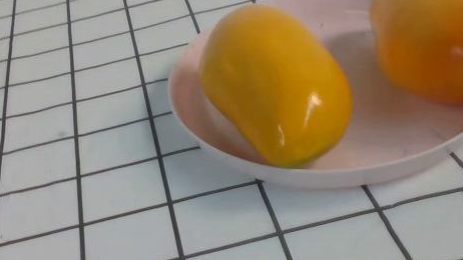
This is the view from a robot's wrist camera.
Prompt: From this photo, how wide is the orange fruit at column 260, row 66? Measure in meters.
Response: About 0.060 m

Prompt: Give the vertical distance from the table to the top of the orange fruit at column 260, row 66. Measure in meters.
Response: About 0.060 m

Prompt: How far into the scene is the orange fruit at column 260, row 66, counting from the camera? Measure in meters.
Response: About 0.295 m

